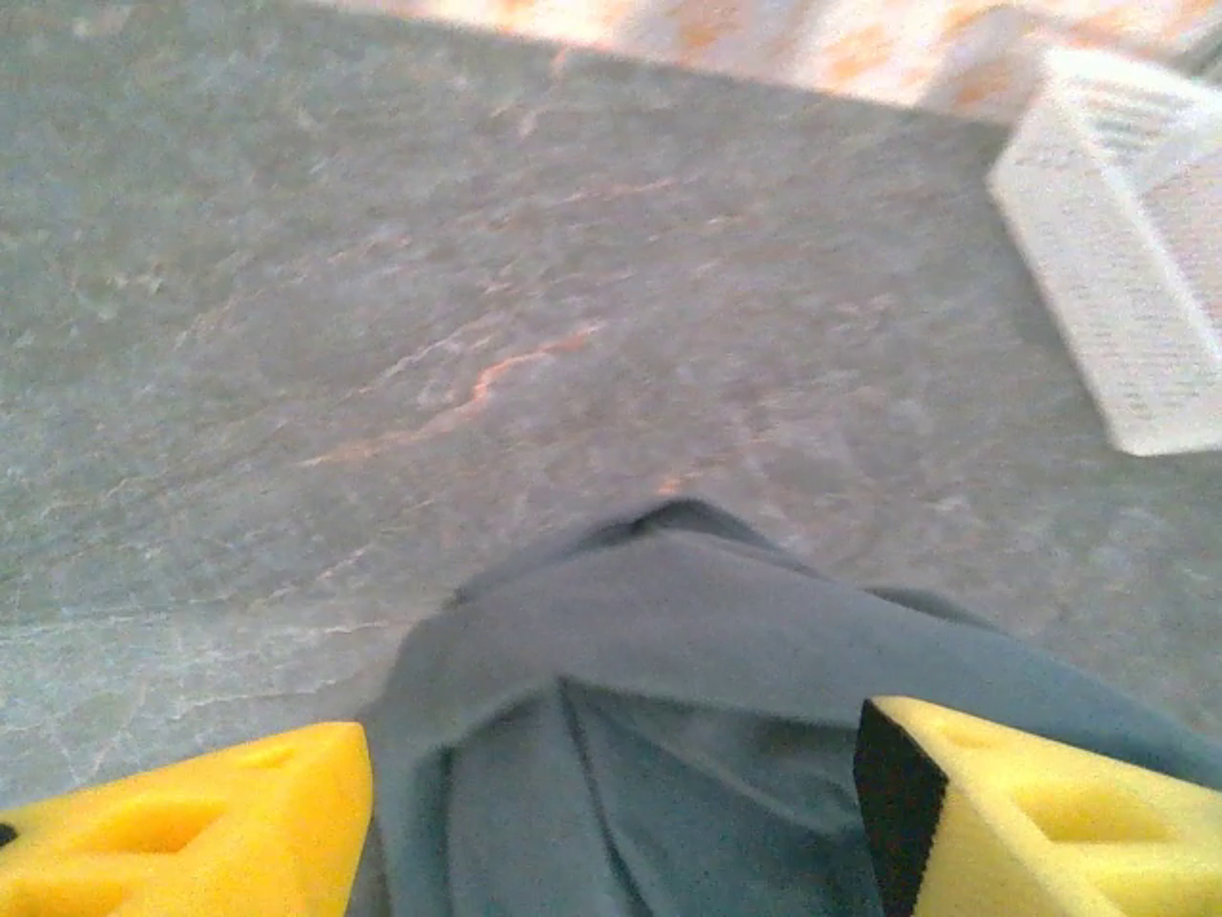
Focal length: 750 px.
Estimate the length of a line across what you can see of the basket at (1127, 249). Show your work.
Physical size ≈ 30.5 cm
Opposite edges: (1105, 52), (1105, 423)
Size in pixels = 423 - 52 = 371 px
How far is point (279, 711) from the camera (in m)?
0.300
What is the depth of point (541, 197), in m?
0.464
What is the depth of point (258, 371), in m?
0.354
